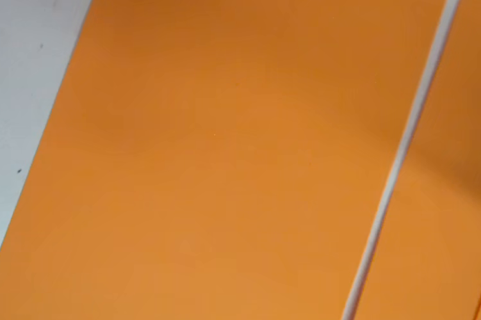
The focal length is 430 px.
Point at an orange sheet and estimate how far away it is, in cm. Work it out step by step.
Position in the image: (176, 266)
Edge pixels: (73, 53), (389, 169)
Apparent size = √((389 − 73)² + (169 − 53)²) = 337 px
True size ≈ 20.6 cm
Distance = focal length × true size / apparent size = 430 × 20.6 / 337 = 26.3 cm
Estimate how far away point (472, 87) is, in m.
0.297
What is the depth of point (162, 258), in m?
0.242
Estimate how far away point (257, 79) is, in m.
0.252
